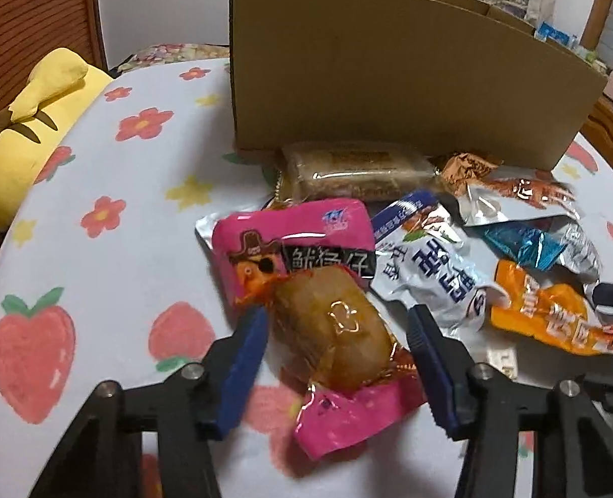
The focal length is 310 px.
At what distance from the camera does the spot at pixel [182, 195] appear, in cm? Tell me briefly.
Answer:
The range from the camera to the spot at pixel [182, 195] is 18.5 cm.
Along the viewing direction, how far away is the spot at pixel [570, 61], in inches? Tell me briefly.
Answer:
The range from the camera to the spot at pixel [570, 61] is 5.2 in.
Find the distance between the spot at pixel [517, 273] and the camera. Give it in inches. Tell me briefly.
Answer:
The spot at pixel [517, 273] lies at roughly 6.0 in from the camera.
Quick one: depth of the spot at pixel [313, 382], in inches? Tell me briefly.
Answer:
In this image, the depth of the spot at pixel [313, 382] is roughly 4.1 in.
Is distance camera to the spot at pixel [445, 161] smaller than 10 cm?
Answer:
No
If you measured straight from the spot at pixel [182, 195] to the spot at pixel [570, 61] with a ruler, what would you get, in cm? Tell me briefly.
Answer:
From the spot at pixel [182, 195] to the spot at pixel [570, 61] it is 29.5 cm.
